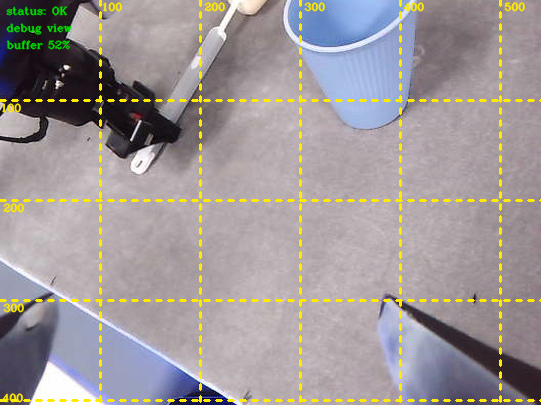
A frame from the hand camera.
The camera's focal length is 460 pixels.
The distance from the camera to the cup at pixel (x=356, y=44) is 27 centimetres.
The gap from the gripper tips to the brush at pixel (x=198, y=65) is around 37 centimetres.
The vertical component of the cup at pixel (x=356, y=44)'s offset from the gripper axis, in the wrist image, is 7 centimetres up.
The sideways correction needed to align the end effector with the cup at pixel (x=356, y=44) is 8 centimetres to the right.
